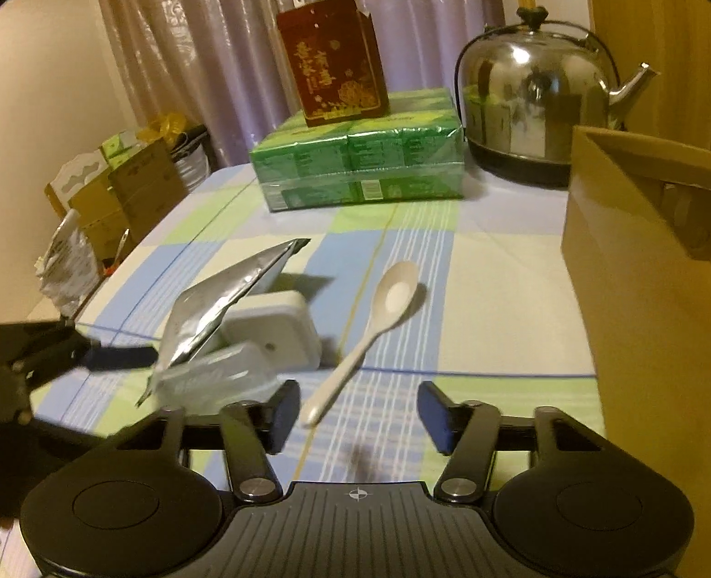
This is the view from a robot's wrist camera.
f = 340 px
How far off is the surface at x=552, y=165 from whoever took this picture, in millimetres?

356 millimetres

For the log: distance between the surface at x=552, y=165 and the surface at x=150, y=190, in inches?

48.2 inches

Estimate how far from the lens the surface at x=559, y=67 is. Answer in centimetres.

30.0 centimetres

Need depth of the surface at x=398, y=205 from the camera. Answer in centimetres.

40.2 centimetres

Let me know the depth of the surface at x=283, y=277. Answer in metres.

0.341 metres

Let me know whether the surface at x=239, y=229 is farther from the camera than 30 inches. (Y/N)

N

